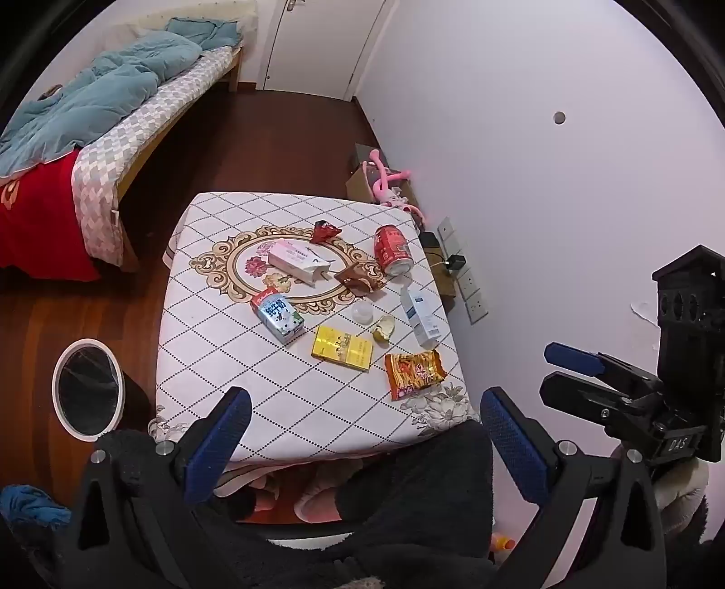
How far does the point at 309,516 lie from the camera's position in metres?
0.60

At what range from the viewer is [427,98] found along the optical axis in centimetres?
113.5

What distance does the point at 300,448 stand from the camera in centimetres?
37.8

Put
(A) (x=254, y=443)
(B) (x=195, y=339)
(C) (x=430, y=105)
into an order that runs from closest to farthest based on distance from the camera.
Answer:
(A) (x=254, y=443)
(B) (x=195, y=339)
(C) (x=430, y=105)

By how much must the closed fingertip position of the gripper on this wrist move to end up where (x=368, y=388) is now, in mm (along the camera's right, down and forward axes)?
(6, 104, 331)

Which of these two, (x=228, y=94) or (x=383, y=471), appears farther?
(x=228, y=94)

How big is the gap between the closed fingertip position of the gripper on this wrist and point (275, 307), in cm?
34.4

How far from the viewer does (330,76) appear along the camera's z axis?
6.234ft

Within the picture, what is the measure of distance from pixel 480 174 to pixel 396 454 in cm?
95.0

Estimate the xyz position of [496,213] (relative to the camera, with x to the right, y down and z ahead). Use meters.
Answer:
(0.444, -0.321, 0.828)

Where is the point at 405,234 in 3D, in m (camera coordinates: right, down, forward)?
(0.104, -0.190, 0.692)

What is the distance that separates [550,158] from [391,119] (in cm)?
124.9

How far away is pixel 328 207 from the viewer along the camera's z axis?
64.5 cm

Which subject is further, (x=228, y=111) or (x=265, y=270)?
(x=228, y=111)

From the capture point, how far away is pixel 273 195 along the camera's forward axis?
1.986 feet

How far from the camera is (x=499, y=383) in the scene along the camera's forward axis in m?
0.81

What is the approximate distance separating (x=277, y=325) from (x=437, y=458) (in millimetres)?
353

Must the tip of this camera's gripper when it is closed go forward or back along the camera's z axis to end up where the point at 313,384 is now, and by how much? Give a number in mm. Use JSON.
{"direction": "forward", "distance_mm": 303}

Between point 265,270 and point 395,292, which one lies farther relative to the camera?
point 395,292

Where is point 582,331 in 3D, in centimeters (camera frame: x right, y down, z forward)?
(56.4, 6.1, 56.0)

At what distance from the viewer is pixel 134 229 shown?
2.807 ft

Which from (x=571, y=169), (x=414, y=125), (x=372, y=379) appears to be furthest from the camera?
(x=414, y=125)

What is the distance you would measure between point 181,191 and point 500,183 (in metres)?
1.37

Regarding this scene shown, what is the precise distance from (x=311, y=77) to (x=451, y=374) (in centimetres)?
271.0

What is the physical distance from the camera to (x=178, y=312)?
0.40 metres

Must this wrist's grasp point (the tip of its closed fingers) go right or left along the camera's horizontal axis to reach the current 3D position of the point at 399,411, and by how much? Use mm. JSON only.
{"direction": "right", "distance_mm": 61}

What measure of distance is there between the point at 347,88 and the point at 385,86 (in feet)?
2.47
